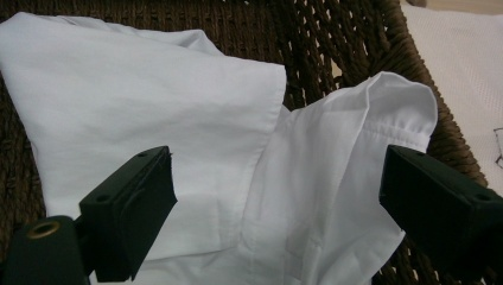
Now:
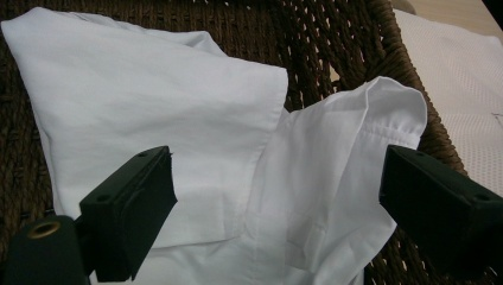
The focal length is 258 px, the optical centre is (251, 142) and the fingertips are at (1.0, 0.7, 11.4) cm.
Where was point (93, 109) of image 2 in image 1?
[79, 117]
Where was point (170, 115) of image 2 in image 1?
[161, 120]
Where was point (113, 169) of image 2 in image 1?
[107, 174]
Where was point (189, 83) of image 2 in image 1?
[180, 86]
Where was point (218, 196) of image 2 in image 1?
[213, 204]
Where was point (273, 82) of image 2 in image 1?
[270, 81]
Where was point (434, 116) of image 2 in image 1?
[446, 113]
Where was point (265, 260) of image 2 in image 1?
[262, 272]
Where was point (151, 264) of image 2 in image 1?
[144, 276]
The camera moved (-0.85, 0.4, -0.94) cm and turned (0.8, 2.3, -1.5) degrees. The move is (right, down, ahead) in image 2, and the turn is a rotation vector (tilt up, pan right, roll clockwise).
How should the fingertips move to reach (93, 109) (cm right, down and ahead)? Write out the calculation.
Same point in image 1: (79, 117)
Lens distortion: small
With the camera's turn undone = (79, 117) rotated by (-0.8, -2.3, 1.5) degrees = (65, 115)
Parallax in x = 65 − 93 = -28 px
Pixels from centre = 65 − 251 = -186 px
Depth = (focal length × move right − pixels from centre × move ahead) ÷ parallax = (258 × (-0.85) − (-186) × (-0.94)) ÷ (-28) = (-219.3 − 174.84) ÷ (-28) = -394.14 ÷ (-28) = 14.1 cm
Right of the camera ≈ -8.8 cm
Down from the camera ≈ -1.8 cm
Offset = (right, down, depth) − fingertips = (-8.8, -1.8, 14.1) − (1.0, 0.7, 11.4) = (-9.8, -2.5, 2.7) cm
If I closed now, would that point be between the fingertips? no
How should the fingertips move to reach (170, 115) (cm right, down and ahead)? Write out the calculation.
Same point in image 1: (161, 120)
Lens distortion: small
With the camera's turn undone = (161, 120) rotated by (-0.8, -2.3, 1.5) degrees = (150, 121)
Parallax in x = 150 − 170 = -20 px
Pixels from centre = 150 − 251 = -101 px
Depth = (focal length × move right − pixels from centre × move ahead) ÷ parallax = (258 × (-0.85) − (-101) × (-0.94)) ÷ (-20) = (-219.3 − 94.94) ÷ (-20) = -314.24 ÷ (-20) = 15.7 cm
Right of the camera = (x − centre x) × depth ÷ focal length = (170 − 251) × 15.7 ÷ 258 = -4.9 cm
Down from the camera = (y − centre y) × depth ÷ focal length = (115 − 142) × 15.7 ÷ 258 = -1.6 cm
Offset = (right, down, depth) − fingertips = (-4.9, -1.6, 15.7) − (1.0, 0.7, 11.4) = (-5.9, -2.3, 4.3) cm
If I closed now, would that point be between the fingertips? no
